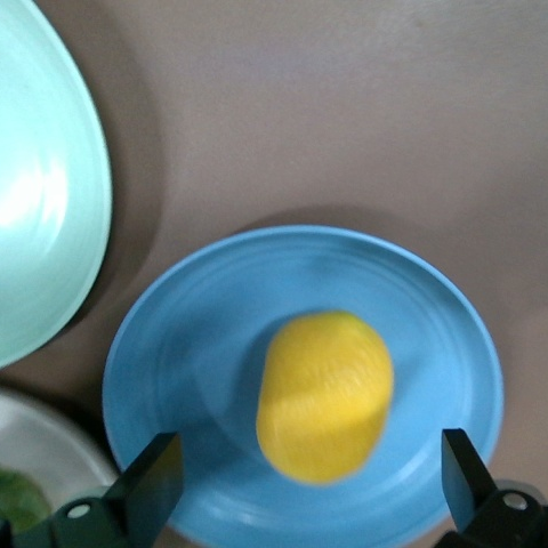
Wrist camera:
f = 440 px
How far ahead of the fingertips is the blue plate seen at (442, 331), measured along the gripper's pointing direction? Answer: 6.1 cm.
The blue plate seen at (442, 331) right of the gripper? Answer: Yes.
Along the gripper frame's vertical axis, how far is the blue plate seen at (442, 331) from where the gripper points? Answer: Up by 2.5 cm.
